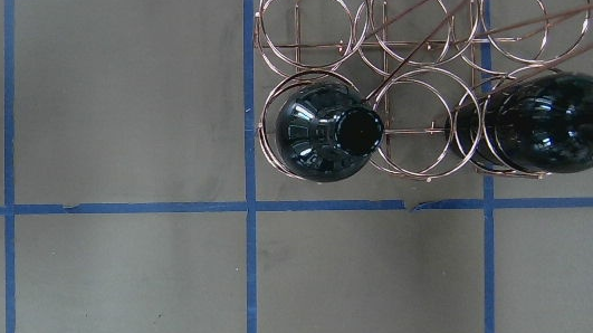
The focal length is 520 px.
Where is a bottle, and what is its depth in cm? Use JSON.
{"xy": [328, 132], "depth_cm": 27.8}
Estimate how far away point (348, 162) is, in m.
0.346
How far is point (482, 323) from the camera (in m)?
0.517
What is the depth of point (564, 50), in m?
0.514
